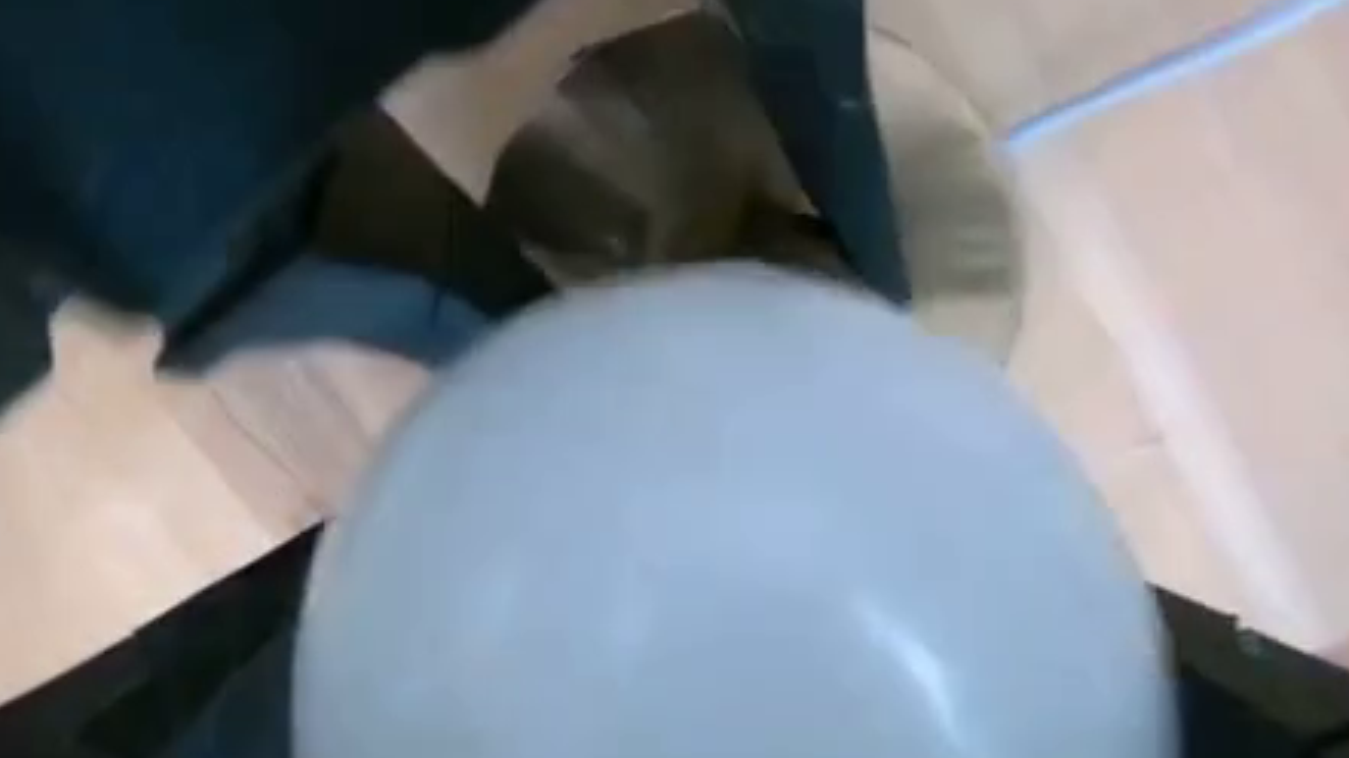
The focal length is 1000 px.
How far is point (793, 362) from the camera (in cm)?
6.6
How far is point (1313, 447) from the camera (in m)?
0.195
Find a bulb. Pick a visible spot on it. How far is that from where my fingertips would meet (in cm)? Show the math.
Where the fingertips would meet: pixel (661, 568), depth: about 10.9 cm
Bulb: pixel (738, 609), depth: about 6.2 cm
Ahead = object depth - fingertip depth = 6.2 - 10.9 = -4.7 cm
Right of the fingertips: about 0.0 cm
Down from the fingertips: about -0.5 cm
Distance = sqrt(ahead^2 + right^2 + down^2) = sqrt((-4.7)^2 + 0.0^2 + (-0.5)^2) = 4.7 cm
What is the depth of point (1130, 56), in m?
0.177
